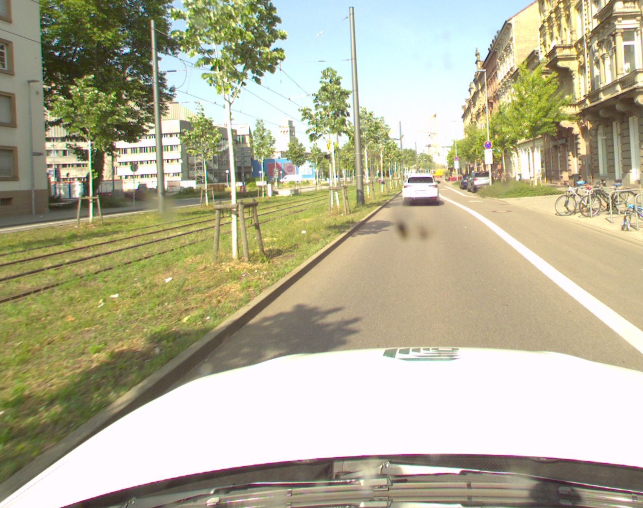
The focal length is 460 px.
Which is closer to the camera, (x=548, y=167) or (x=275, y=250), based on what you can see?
(x=275, y=250)

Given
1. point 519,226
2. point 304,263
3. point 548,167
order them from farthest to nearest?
point 548,167
point 519,226
point 304,263

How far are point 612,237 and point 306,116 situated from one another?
12.0 metres

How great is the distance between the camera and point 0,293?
27.6ft

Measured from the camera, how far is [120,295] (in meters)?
7.41

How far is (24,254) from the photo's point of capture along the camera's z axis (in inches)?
532

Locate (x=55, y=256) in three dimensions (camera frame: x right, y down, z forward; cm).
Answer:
(-610, -9, 1272)

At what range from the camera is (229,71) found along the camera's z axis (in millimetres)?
7405

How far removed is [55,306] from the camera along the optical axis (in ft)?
23.3

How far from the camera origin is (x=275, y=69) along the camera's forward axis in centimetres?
779

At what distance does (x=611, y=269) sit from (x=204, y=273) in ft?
21.1

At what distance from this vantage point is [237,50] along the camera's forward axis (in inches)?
298

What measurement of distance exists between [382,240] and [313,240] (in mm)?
1569

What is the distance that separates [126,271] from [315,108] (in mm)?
10297

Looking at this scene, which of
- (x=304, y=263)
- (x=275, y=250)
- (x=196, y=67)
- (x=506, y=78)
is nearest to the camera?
(x=304, y=263)

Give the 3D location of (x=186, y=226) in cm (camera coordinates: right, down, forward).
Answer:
(-478, -112, 1872)

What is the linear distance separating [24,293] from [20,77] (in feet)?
97.0

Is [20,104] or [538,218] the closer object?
[538,218]

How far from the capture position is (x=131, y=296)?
23.6 feet

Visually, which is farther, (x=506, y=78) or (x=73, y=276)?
(x=506, y=78)

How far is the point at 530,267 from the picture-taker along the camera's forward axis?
7.03 metres

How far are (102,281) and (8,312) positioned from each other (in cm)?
168

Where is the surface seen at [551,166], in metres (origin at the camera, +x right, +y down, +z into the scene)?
(20.36, -7.37, 37.40)
